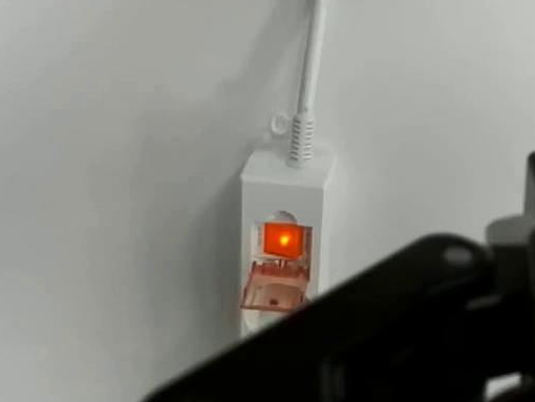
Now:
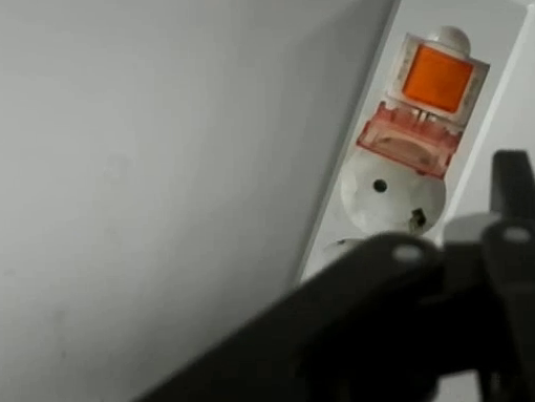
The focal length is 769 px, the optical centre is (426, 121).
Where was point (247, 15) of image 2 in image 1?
[147, 220]
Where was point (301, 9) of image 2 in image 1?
[182, 208]
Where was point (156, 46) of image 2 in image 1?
[93, 255]
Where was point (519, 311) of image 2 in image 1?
on the gripper
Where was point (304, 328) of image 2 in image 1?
on the gripper
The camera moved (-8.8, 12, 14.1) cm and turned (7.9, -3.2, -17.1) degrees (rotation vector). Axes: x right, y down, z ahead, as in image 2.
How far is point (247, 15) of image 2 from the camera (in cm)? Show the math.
In image 1: (147, 220)
Lens distortion: small
Without the rotation = (147, 220) rotated by (-7.9, 3.2, 17.1) degrees = (157, 244)
Shift in y = 244 − 15 = 229 px
Pixels from centre = 244 − 121 = 123 px
Depth = (focal length × move down − pixels from centre × move ahead) ÷ shift = (769 × 12 − 123 × 14.1) ÷ 229 = (9228 − 1734.3) ÷ 229 = 7493.7 ÷ 229 = 32.7 cm
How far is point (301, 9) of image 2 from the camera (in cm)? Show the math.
In image 1: (182, 208)
Lens distortion: small
Without the rotation = (182, 208) rotated by (-7.9, 3.2, 17.1) degrees = (193, 243)
Shift in y = 243 − 9 = 234 px
Pixels from centre = 243 − 121 = 122 px
Depth = (focal length × move down − pixels from centre × move ahead) ÷ shift = (769 × 12 − 122 × 14.1) ÷ 234 = (9228 − 1720.2) ÷ 234 = 7507.8 ÷ 234 = 32.1 cm
